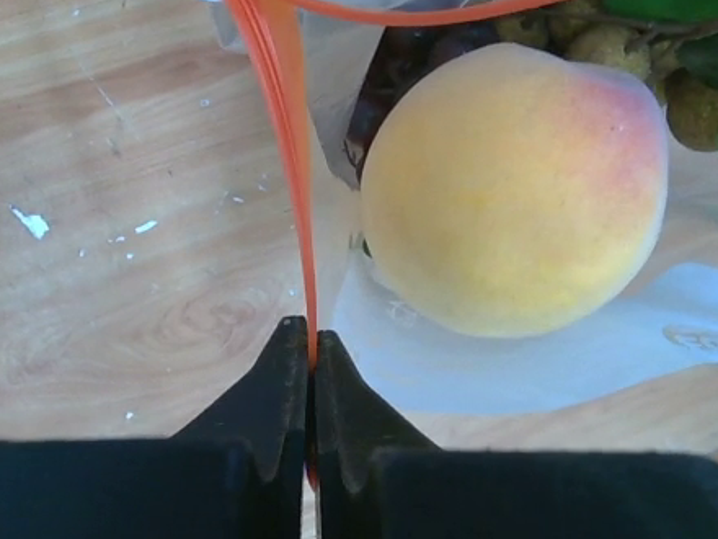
| further back: the spot at pixel column 444, row 120 or the spot at pixel column 247, row 87 | the spot at pixel column 247, row 87 |
| d(the spot at pixel column 247, row 87, the spot at pixel column 501, row 415) | 19.3 cm |
| nearest pick (the spot at pixel column 416, row 206, the spot at pixel column 172, row 329) | the spot at pixel column 416, row 206 |
| distance the spot at pixel column 105, row 219 to the spot at pixel column 416, row 206 | 13.8 cm |
